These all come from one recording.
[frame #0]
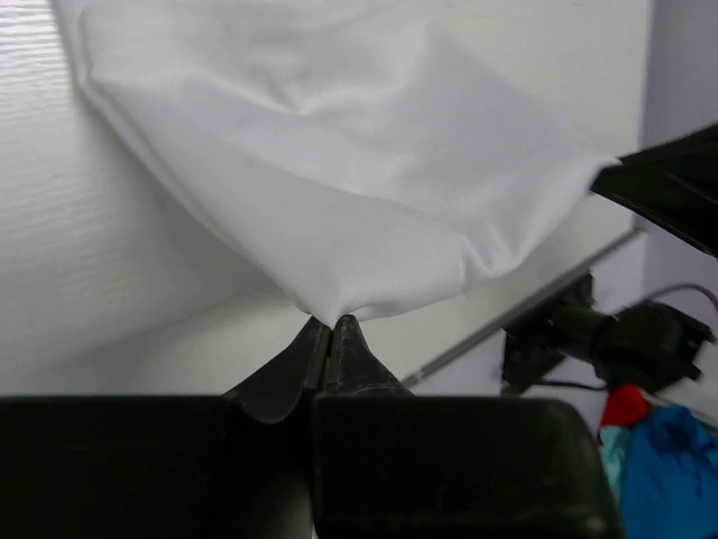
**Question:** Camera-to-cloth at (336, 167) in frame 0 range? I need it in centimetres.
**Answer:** 24.7

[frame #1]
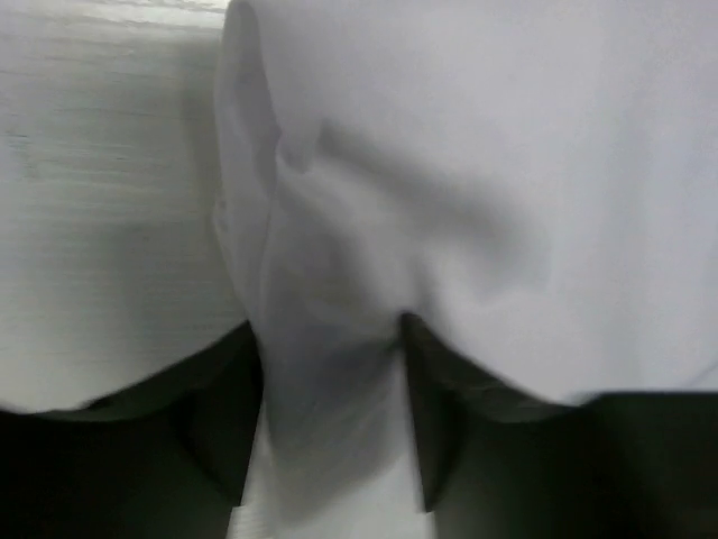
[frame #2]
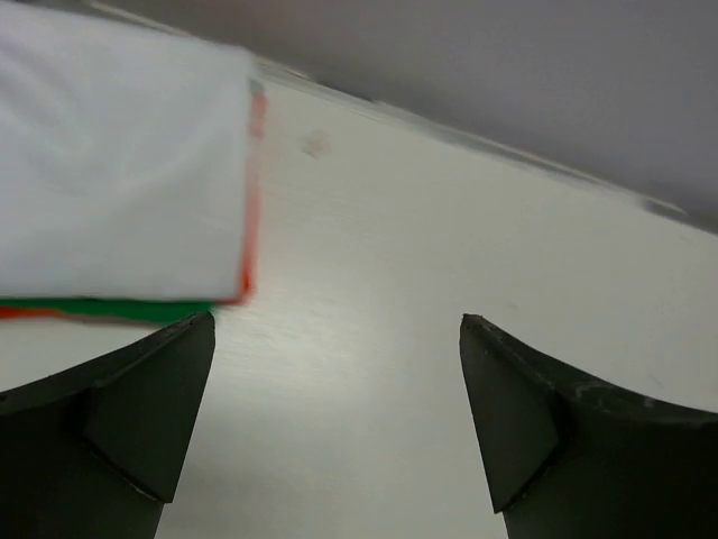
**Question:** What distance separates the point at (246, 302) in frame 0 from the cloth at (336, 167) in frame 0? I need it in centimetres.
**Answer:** 10.3

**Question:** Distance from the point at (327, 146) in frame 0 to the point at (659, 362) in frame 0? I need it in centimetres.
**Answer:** 39.1

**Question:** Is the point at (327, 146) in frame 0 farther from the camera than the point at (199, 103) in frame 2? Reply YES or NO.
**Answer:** NO

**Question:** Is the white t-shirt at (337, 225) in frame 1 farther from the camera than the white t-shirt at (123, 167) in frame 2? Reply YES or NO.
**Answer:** NO

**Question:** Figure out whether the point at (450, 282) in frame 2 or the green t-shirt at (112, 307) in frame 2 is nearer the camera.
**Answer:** green t-shirt at (112, 307) in frame 2

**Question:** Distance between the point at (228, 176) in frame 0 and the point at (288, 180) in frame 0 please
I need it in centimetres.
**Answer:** 3.1

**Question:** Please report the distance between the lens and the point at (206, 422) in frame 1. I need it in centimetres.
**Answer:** 8.3

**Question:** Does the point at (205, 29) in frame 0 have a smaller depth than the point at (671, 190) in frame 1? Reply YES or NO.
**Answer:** NO

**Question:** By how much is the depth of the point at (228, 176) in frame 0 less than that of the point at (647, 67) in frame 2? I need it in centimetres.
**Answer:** 20.5

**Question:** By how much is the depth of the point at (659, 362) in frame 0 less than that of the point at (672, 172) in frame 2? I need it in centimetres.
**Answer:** 13.9

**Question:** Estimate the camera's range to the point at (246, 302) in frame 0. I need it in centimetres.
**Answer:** 28.2

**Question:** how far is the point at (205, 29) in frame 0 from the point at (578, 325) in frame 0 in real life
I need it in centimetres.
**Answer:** 47.4

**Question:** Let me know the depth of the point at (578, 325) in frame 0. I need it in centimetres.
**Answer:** 50.3

